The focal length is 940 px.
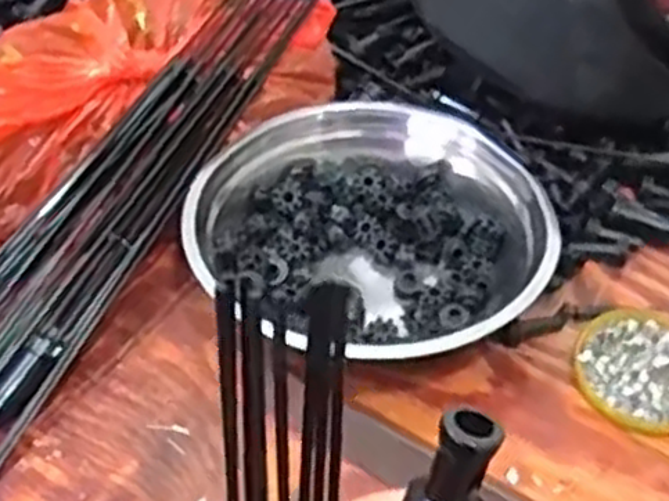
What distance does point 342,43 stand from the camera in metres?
0.783

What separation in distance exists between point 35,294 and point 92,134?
12.9 centimetres

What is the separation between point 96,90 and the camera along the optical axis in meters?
0.639

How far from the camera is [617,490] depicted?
0.502 metres

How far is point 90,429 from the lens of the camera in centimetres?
54.0

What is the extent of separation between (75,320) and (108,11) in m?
0.243

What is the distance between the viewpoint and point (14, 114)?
24.41 inches

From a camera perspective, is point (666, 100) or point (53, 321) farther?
point (666, 100)

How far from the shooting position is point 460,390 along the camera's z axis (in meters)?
0.554

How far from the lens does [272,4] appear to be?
0.686 metres

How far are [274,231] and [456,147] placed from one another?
5.22 inches

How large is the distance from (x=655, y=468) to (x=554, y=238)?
0.142 metres

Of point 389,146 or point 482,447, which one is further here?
point 389,146

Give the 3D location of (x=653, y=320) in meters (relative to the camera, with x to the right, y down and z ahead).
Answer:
(0.197, 0.043, 0.578)

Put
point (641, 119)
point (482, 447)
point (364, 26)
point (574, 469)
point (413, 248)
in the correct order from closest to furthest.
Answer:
point (482, 447) < point (574, 469) < point (413, 248) < point (641, 119) < point (364, 26)

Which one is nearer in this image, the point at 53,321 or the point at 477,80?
the point at 53,321

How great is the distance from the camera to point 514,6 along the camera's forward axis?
2.190ft

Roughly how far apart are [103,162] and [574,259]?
0.311m

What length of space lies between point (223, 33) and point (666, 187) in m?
0.332

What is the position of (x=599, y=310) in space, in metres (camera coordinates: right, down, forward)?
(0.166, 0.038, 0.586)

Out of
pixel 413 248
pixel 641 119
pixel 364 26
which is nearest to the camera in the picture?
pixel 413 248

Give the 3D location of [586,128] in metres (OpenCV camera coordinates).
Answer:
(0.187, -0.091, 0.691)

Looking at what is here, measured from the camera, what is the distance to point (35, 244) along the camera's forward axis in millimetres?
578
